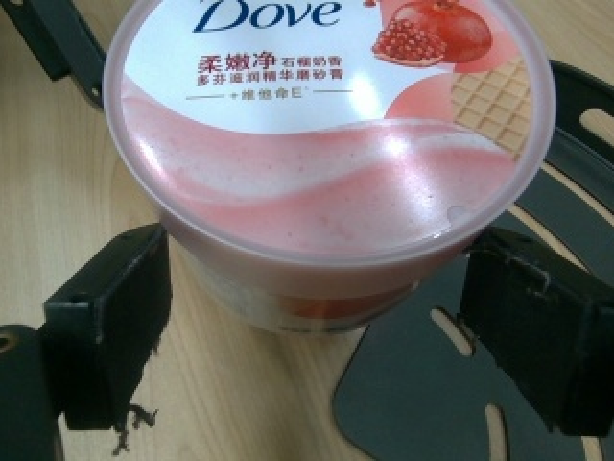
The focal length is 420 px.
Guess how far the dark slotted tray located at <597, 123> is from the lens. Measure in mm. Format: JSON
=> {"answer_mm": 275}
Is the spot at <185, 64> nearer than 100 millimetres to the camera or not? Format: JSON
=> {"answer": true}
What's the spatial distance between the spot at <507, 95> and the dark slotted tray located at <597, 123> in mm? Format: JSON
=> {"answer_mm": 248}
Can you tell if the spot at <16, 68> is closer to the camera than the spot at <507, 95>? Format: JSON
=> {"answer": false}
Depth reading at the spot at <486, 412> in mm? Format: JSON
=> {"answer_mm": 183}
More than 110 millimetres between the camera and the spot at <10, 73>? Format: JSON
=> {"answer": true}
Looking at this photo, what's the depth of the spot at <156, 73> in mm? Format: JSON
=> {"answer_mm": 75}
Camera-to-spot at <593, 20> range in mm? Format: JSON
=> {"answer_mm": 328}
